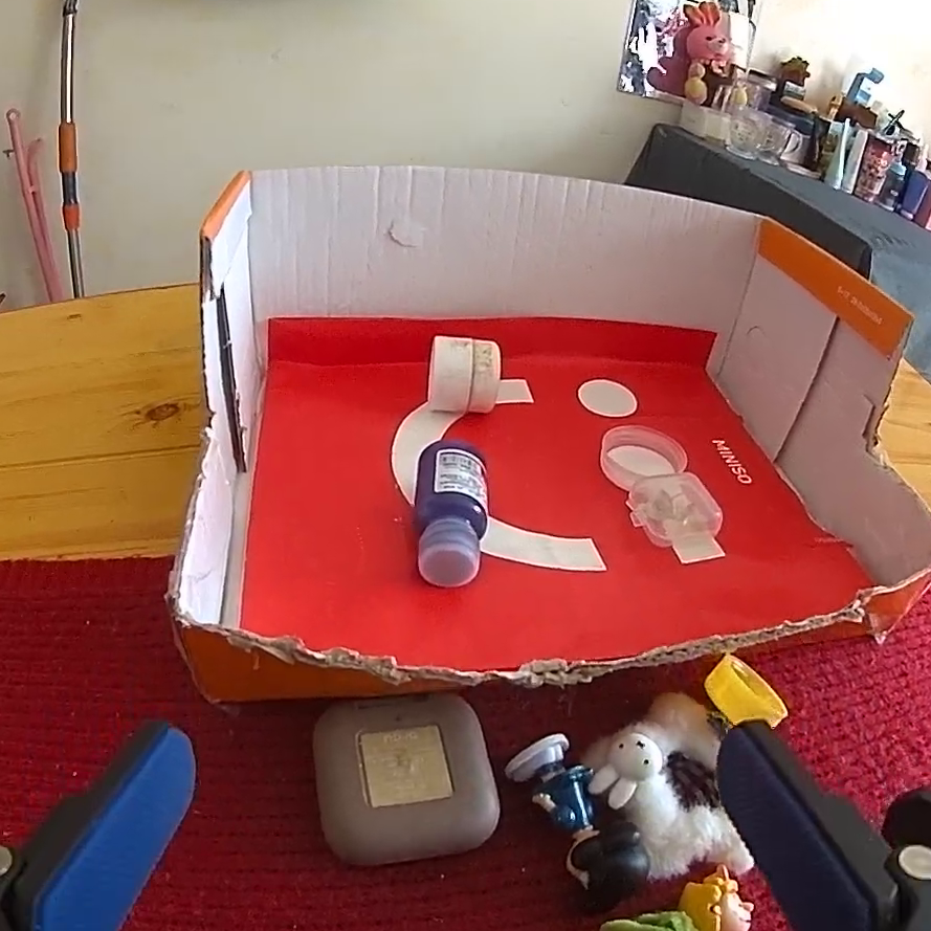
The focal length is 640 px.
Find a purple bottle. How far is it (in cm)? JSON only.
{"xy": [449, 513], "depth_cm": 22.5}
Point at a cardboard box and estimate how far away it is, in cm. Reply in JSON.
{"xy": [804, 338], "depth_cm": 28.3}
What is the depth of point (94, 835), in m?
0.072
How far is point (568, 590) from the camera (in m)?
0.232
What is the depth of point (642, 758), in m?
0.171
